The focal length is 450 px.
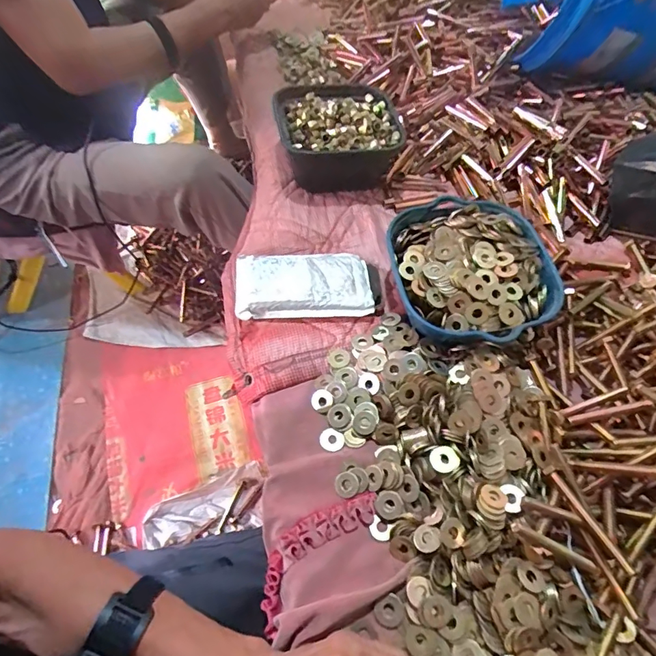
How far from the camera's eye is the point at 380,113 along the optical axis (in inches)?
25.38

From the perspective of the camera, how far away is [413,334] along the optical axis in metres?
0.522

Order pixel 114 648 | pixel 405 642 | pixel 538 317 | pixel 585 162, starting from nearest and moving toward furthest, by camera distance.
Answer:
pixel 114 648 → pixel 405 642 → pixel 538 317 → pixel 585 162

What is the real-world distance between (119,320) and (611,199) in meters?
0.998

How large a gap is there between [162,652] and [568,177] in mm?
726

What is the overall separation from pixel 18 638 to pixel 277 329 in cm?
34.8

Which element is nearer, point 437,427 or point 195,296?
point 437,427

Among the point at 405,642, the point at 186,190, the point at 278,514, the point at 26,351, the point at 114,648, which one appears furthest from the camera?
the point at 26,351

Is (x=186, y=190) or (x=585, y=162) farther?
(x=186, y=190)

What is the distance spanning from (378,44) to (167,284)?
2.287 feet

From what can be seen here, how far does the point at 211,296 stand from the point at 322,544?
76.9cm

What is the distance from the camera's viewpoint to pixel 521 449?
451mm

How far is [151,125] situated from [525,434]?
1.300m

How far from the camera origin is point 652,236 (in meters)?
0.632

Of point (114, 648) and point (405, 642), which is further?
point (405, 642)

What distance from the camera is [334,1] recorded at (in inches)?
41.30

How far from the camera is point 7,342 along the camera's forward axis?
1020 mm

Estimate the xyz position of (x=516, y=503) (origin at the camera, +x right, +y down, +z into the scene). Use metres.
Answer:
(0.175, 0.163, 0.420)

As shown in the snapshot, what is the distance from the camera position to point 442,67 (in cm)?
80.3

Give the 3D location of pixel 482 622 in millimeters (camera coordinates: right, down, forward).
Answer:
(129, 246, 377)

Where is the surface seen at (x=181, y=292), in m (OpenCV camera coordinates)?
(-0.355, -0.087, 1.096)

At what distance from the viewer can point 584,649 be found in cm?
37.4

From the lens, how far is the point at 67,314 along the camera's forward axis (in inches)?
43.19
